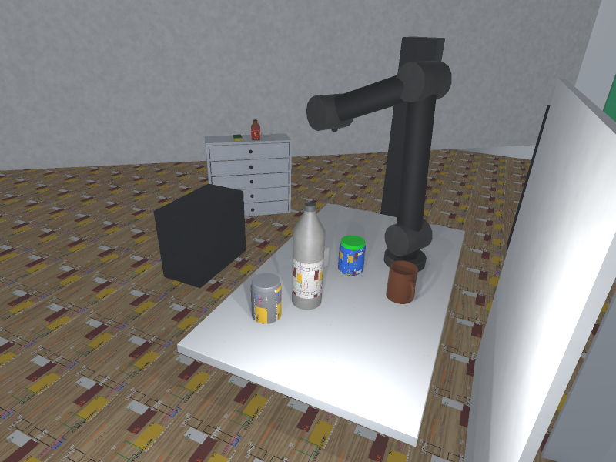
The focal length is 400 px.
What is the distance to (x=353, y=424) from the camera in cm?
157.8

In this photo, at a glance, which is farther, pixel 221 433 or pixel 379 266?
pixel 221 433

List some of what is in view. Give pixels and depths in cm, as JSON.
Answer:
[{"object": "mug", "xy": [401, 282], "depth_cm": 116.8}, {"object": "jar", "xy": [266, 298], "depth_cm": 105.6}, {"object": "bottle", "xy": [308, 259], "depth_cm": 108.6}]

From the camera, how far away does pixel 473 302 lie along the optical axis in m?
2.307

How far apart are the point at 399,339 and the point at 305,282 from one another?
29.1cm

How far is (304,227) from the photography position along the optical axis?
1059 mm

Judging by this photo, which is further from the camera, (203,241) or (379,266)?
(203,241)

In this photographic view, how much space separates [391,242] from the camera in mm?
1355

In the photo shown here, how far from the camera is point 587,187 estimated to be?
681 mm

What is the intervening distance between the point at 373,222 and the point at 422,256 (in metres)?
0.352

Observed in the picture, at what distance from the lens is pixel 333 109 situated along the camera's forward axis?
1.259 meters

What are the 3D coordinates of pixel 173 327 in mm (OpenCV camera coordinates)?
(-679, 489, 2044)

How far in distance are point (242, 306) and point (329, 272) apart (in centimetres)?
31.9

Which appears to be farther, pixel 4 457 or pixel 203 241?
pixel 203 241

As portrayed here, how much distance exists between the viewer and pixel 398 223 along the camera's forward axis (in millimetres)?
1336

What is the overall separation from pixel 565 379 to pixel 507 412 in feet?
1.115

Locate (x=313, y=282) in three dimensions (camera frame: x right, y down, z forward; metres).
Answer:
(0.016, 0.142, 1.123)

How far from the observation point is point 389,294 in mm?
1213
